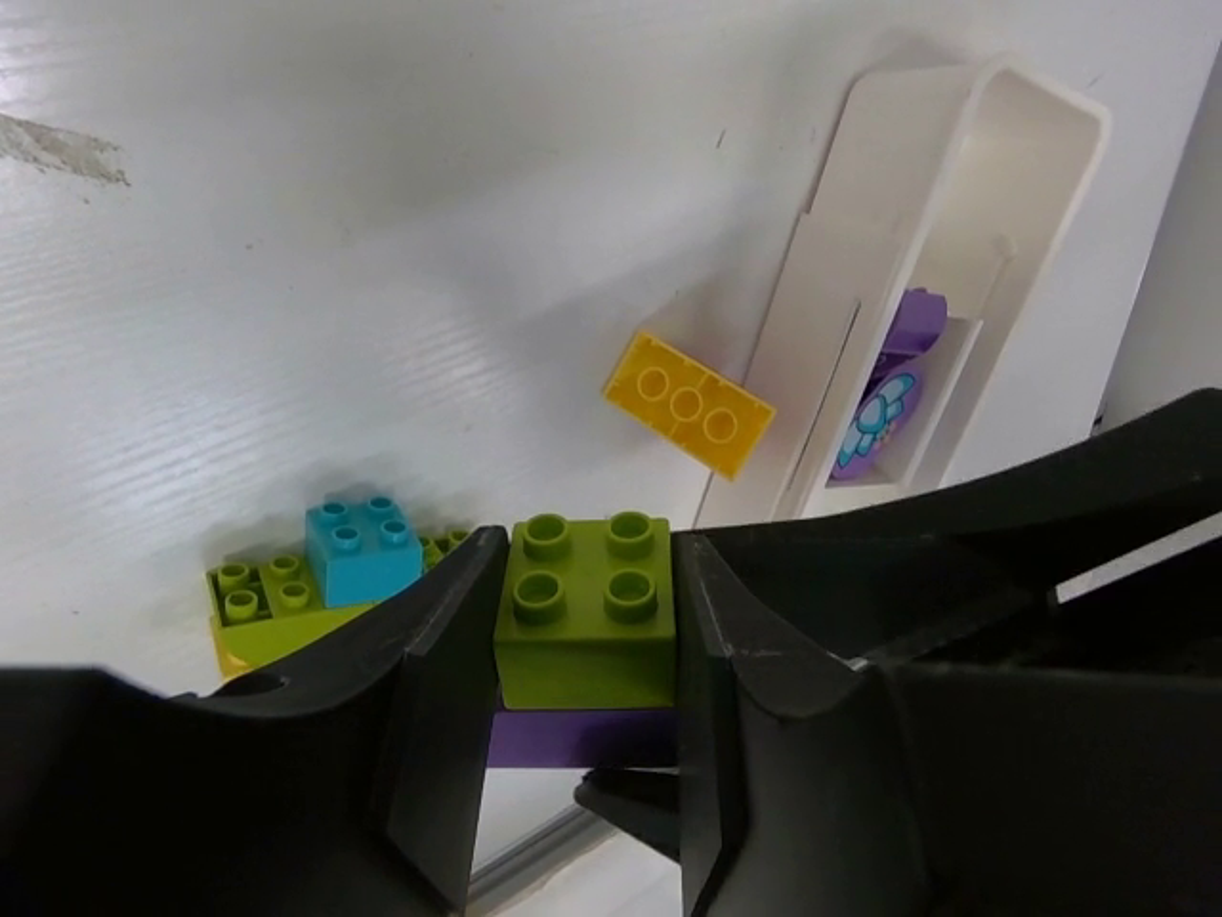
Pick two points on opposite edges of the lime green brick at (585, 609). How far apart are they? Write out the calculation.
Actual size ~ 3.5 cm
Opposite edges: (585, 522), (585, 707)
Size in pixels = 707 - 522 = 185 px
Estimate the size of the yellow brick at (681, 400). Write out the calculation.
Actual size ~ 6.2 cm
Opposite edges: (621, 362), (753, 445)
Size in pixels = sqrt((753 - 621)**2 + (445 - 362)**2) = 156 px
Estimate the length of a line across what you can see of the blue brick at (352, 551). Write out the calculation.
Actual size ~ 3.6 cm
Opposite edges: (309, 558), (419, 541)
Size in pixels = sqrt((419 - 309)**2 + (558 - 541)**2) = 111 px
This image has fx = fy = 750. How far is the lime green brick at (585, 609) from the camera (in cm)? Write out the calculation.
Distance = focal length * actual size / size in pixels = 750 * 3.5 / 185 = 14.2 cm
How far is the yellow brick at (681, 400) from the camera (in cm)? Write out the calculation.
Distance = focal length * actual size / size in pixels = 750 * 6.2 / 156 = 29.8 cm
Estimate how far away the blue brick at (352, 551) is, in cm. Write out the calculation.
Distance = focal length * actual size / size in pixels = 750 * 3.6 / 111 = 24.3 cm
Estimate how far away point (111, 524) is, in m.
0.225
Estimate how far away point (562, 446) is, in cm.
30.3
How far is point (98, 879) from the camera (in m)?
0.039
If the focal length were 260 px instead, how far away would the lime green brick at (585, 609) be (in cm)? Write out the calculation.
Distance = focal length * actual size / size in pixels = 260 * 3.5 / 185 = 4.9 cm
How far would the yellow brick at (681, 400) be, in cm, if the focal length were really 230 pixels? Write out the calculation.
Distance = focal length * actual size / size in pixels = 230 * 6.2 / 156 = 9.1 cm
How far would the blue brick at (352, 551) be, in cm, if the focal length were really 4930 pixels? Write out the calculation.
Distance = focal length * actual size / size in pixels = 4930 * 3.6 / 111 = 159.9 cm
